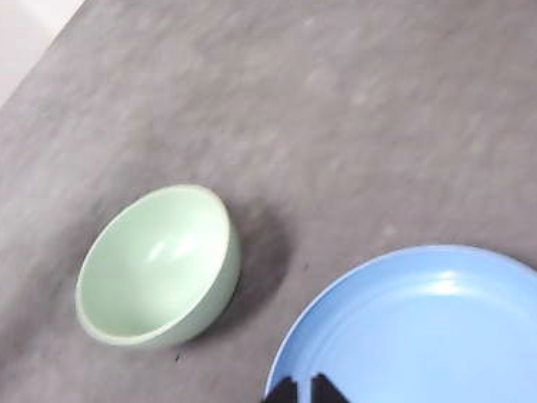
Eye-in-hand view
Q: Suppose the picture is shown in a mirror. Does the bowl near column 159, row 266 then appear on the right?
A: yes
Q: For the plate near column 462, row 387 to come late in a sideways sweep across the picture, which side should the sweep start on, left or right?
A: left
Q: Taking min over x of the image's centre point and the plate near column 462, row 387, which would be picked, the centre or the object?
A: the centre
